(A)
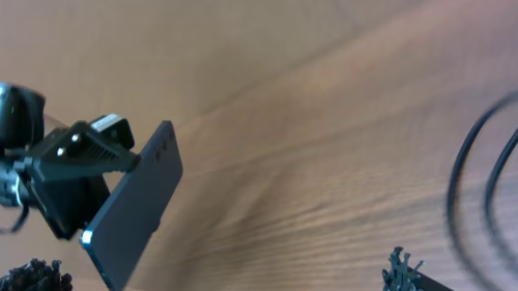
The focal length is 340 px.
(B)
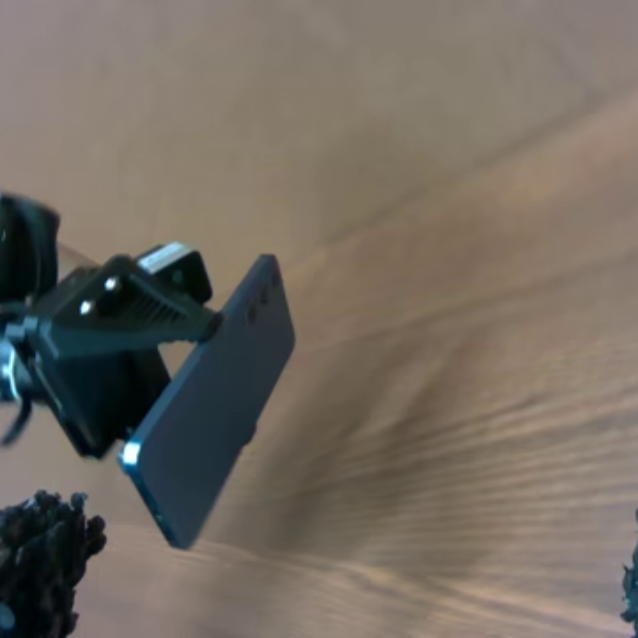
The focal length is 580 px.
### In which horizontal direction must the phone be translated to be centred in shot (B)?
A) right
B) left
A

